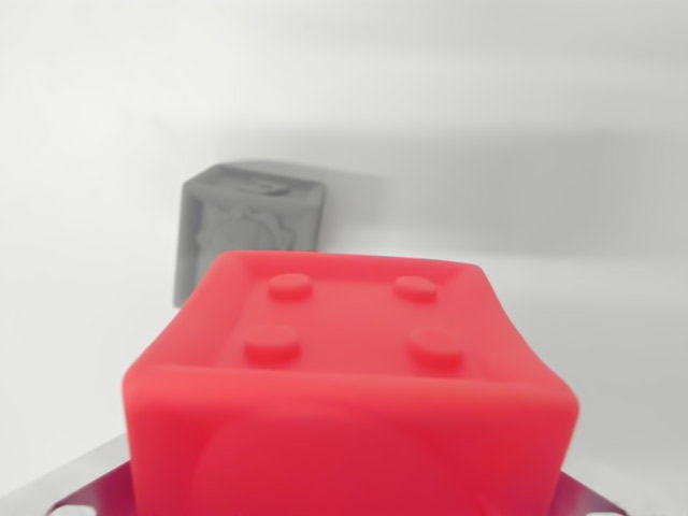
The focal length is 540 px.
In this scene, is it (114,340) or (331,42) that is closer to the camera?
(331,42)

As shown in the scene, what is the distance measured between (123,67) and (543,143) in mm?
202

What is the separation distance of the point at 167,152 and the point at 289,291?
0.669ft

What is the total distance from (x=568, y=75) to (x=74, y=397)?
0.307 metres

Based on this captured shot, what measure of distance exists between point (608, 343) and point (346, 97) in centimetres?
18.8

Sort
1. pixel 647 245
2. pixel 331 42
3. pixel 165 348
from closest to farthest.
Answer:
pixel 165 348, pixel 331 42, pixel 647 245

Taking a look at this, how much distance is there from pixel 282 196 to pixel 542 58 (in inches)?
5.36

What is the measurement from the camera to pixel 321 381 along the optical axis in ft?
0.220

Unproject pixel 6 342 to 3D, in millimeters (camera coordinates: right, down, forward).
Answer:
(-187, 45, 297)

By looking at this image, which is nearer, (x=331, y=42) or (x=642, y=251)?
(x=331, y=42)

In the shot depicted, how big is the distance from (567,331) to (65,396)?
277 millimetres

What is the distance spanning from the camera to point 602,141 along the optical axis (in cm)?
26.3

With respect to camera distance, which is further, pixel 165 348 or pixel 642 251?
pixel 642 251

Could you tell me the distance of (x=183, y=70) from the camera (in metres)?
0.257

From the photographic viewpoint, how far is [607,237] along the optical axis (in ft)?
0.904

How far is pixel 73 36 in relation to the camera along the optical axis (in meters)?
0.253

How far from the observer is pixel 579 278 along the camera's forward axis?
0.282m

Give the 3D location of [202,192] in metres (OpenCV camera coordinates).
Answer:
(-0.061, -0.027, 0.220)

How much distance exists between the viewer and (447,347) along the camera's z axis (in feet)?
0.241

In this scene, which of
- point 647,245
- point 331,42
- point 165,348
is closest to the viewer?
point 165,348

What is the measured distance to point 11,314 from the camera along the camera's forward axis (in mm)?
293

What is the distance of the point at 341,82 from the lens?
257 mm

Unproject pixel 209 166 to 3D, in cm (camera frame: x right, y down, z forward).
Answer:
(-7.1, -4.6, 26.9)
